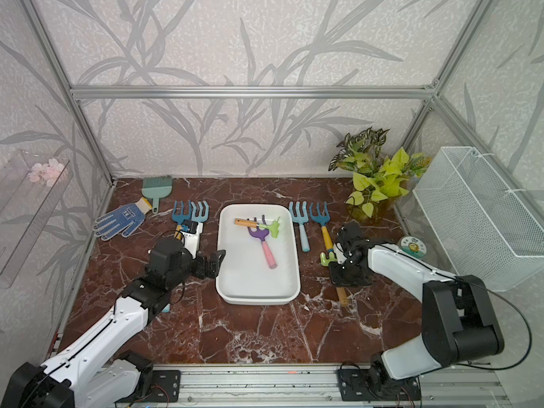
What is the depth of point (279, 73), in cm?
93.6
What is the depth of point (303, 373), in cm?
78.1
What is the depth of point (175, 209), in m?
1.12
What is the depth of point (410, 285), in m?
0.54
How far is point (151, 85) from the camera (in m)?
0.96
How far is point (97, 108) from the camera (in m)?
1.02
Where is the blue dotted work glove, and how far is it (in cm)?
(125, 217), 109.7 cm
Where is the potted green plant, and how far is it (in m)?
(379, 178), 0.908 m
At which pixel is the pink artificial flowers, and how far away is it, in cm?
(47, 172), 78.2 cm
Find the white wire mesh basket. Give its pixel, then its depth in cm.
(498, 247), 61.4 cm
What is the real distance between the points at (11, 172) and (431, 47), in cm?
122.4
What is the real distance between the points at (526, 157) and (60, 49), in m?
1.26
